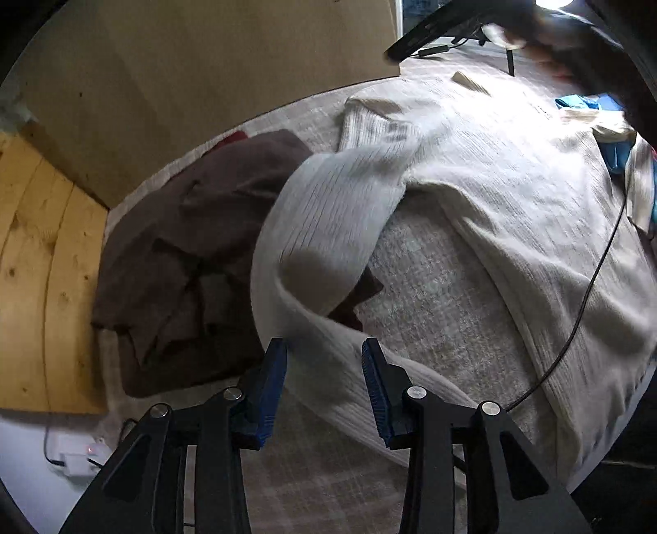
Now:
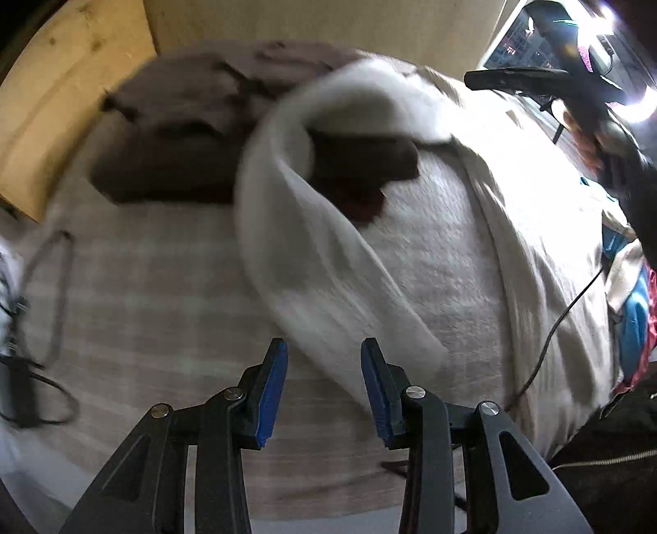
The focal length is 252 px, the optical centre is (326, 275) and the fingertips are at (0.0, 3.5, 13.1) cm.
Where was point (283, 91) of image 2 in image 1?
[232, 258]
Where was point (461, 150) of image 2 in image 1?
[425, 188]
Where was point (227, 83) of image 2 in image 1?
[173, 269]
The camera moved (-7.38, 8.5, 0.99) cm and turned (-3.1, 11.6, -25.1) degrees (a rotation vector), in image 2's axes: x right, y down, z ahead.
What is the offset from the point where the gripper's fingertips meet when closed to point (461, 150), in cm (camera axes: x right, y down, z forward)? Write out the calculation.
Same point in image 1: (425, 188)
Lens distortion: too large to triangulate
Estimated depth ~ 23.8 cm
Right of the camera ~ 15.9 cm
Down from the camera ~ -14.6 cm
From the fingertips = (right, down, depth) - fingertips = (15.9, -14.6, 23.8) - (0.0, 3.5, 13.1) = (15.9, -18.1, 10.7) cm
Is that point where the fingertips would close? no
